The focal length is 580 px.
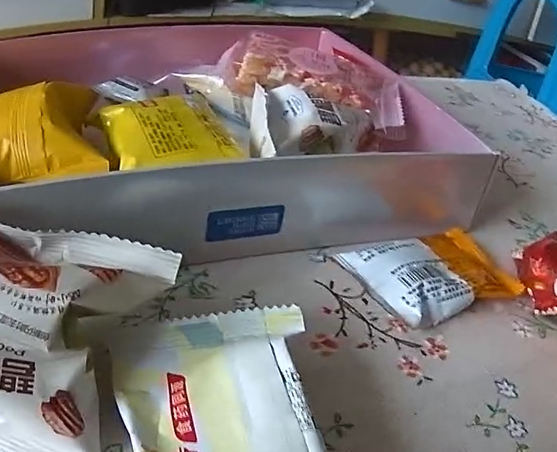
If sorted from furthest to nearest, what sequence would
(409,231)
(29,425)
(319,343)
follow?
(409,231) > (319,343) > (29,425)

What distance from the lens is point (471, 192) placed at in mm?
274

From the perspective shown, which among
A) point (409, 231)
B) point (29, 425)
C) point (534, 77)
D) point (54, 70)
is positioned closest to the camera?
point (29, 425)

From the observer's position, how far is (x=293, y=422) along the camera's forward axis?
0.147 m

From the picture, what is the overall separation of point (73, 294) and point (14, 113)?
0.129m

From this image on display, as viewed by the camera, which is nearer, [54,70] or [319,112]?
[319,112]

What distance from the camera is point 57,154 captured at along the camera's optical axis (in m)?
0.233

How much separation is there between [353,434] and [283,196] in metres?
0.098

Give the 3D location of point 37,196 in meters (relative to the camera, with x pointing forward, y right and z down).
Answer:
(0.188, -0.082, -0.013)

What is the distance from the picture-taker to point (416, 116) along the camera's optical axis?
322 mm

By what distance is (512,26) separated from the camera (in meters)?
1.335

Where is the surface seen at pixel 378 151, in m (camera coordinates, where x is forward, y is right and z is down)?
(0.286, 0.049, -0.038)

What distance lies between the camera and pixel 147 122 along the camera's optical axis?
0.256 meters

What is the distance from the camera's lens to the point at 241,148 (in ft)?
0.901

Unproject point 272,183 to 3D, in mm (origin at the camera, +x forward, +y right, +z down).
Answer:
(225, -2, -16)

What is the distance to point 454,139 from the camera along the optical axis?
0.294 m

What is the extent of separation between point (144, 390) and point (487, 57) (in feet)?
4.034

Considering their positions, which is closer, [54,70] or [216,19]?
[54,70]

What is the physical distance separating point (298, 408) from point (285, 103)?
0.163 m

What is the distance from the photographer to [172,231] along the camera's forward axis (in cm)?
21.9

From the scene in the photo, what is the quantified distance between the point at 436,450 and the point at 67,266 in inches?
5.04

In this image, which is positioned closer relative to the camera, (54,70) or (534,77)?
(54,70)

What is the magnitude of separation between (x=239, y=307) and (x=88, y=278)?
2.84 inches
